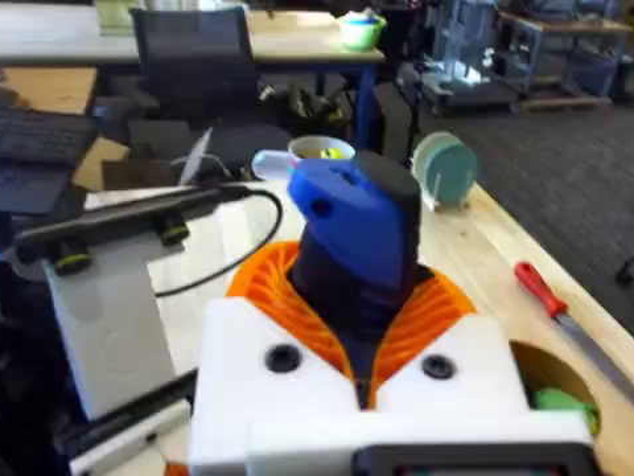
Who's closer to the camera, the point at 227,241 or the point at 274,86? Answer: The point at 227,241
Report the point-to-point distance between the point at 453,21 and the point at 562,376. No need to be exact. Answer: Approx. 338 centimeters
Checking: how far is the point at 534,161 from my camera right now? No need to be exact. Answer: Approx. 280 centimeters
